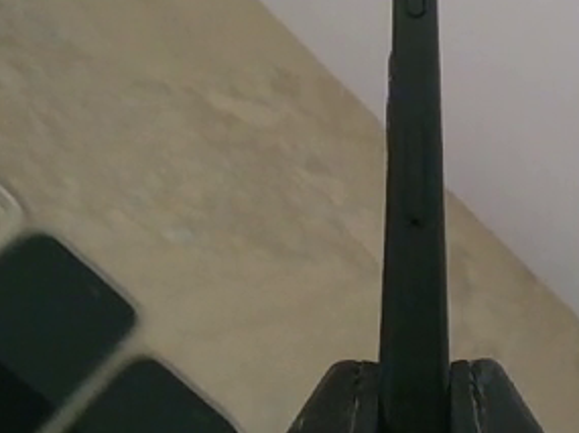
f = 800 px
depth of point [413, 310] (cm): 9
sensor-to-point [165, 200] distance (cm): 46
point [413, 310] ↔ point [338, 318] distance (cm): 39
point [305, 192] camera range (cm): 51
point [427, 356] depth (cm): 9
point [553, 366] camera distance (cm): 55
